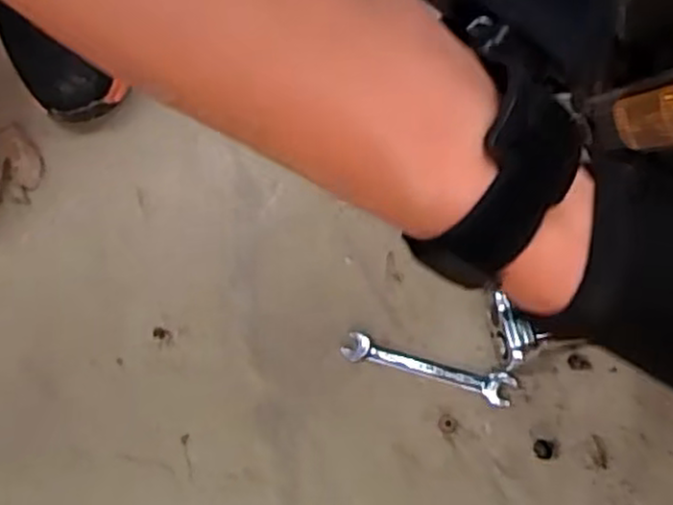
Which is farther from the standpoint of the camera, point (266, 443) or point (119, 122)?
point (119, 122)

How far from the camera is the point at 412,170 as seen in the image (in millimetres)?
198

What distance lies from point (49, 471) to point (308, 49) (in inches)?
17.66

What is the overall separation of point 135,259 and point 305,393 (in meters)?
0.174

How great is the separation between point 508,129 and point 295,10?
6.6cm

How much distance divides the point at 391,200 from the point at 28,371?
434 millimetres

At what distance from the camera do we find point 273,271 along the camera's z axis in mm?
576

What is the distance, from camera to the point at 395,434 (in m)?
0.536

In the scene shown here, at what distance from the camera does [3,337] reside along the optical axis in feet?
1.825

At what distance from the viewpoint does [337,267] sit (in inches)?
22.65

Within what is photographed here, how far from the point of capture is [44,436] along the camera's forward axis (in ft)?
1.746

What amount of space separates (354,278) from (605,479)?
9.34 inches

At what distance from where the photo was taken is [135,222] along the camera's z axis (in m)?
0.590

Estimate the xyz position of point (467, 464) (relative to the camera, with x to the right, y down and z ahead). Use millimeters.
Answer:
(96, 155, 530)

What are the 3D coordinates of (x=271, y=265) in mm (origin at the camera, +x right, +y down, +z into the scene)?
(-52, 10, 577)

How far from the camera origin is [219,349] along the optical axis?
1.822ft

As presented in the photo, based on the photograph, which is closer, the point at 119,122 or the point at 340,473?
the point at 340,473

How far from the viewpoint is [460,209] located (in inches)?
8.09

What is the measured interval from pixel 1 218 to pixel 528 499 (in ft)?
1.532

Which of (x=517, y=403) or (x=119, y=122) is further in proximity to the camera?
(x=119, y=122)

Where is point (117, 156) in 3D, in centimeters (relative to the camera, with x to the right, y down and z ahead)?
(-18.2, -7.9, 60.3)
